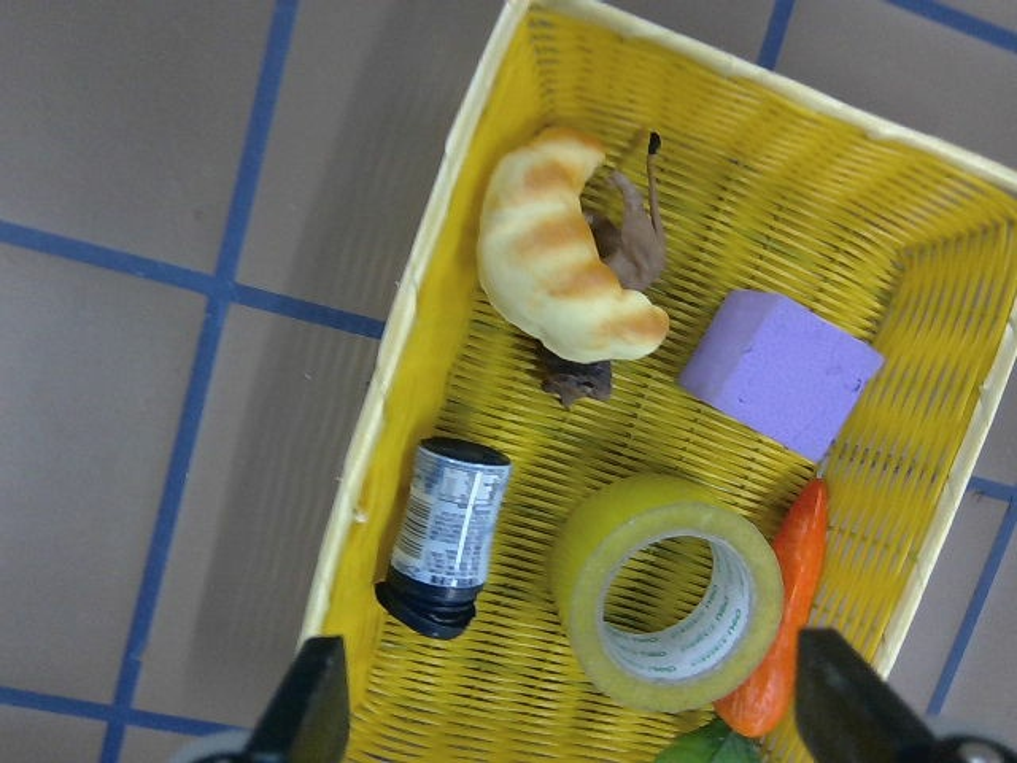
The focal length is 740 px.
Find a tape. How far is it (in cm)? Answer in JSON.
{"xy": [684, 666], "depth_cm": 38.6}
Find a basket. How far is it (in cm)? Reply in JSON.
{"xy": [796, 194], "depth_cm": 38.9}
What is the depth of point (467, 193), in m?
0.31
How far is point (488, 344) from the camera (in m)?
0.38
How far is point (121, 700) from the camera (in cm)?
39.6
